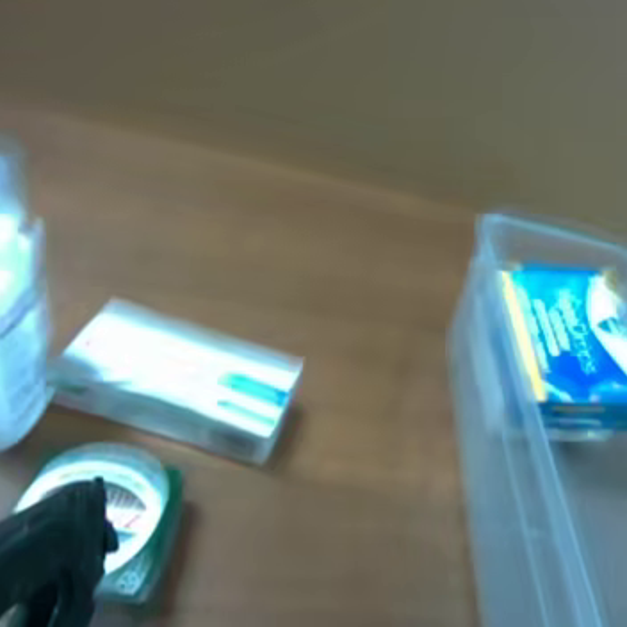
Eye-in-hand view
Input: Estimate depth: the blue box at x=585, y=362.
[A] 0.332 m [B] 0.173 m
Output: [A]
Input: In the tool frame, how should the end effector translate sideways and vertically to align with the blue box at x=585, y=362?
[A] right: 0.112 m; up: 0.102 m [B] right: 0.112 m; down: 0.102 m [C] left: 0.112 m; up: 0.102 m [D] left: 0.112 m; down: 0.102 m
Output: [B]
